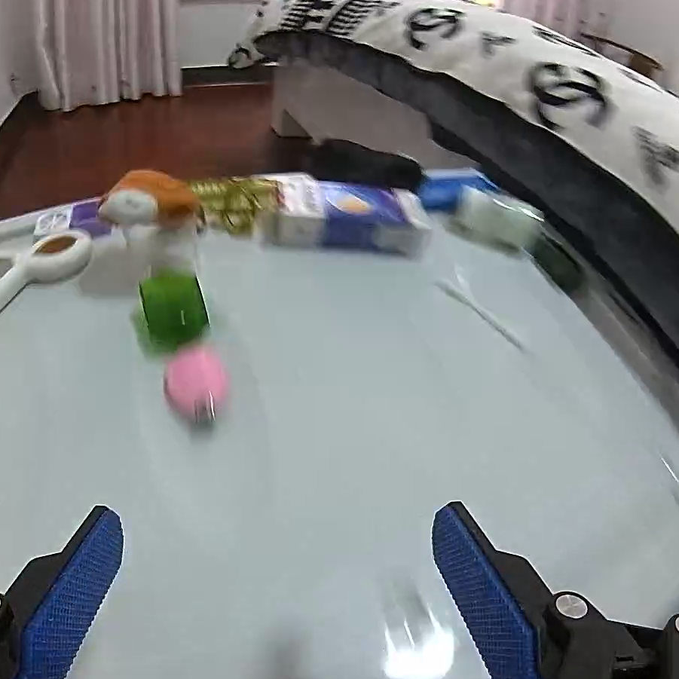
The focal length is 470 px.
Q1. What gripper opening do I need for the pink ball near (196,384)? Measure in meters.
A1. 0.036 meters

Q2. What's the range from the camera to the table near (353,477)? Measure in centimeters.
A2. 22.6 centimeters

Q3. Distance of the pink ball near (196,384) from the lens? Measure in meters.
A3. 0.248 meters

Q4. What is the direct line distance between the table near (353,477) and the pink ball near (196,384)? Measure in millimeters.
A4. 96 millimeters

